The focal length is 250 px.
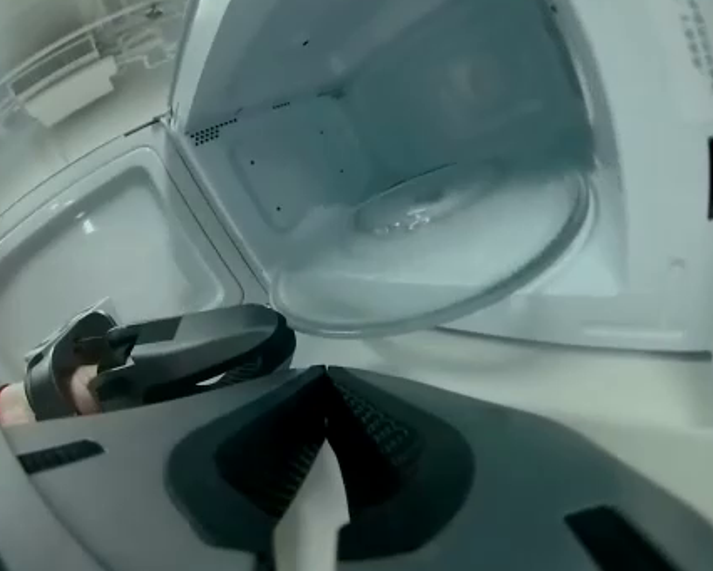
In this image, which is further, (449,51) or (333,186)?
(333,186)

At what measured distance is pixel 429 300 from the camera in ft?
0.429

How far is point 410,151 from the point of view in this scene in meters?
0.353

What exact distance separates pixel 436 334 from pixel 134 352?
0.173m

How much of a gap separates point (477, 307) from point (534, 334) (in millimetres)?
28

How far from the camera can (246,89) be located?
18.4cm

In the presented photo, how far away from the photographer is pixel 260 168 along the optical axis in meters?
0.261

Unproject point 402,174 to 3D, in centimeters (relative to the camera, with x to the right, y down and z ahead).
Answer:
(7.8, -17.8, 38.6)

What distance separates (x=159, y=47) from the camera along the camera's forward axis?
1.464 meters

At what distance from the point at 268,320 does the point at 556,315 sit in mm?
126

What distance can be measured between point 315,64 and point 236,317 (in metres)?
0.297

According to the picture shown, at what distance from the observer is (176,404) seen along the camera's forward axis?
71 millimetres

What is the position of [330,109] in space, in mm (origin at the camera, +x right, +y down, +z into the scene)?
(-34, -261, 320)

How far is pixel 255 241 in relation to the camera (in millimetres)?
258

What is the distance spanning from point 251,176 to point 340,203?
13.9cm

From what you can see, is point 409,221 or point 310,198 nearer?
point 409,221

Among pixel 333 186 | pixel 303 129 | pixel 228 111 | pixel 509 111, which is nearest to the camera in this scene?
pixel 228 111

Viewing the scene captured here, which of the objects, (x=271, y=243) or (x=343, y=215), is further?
(x=343, y=215)

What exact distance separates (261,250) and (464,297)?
0.716ft

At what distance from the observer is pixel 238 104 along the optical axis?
0.657 feet

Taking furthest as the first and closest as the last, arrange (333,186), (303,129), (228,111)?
(333,186) → (303,129) → (228,111)

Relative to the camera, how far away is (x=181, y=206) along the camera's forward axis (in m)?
0.205

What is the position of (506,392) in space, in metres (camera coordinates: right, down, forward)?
(0.074, 0.054, 0.115)
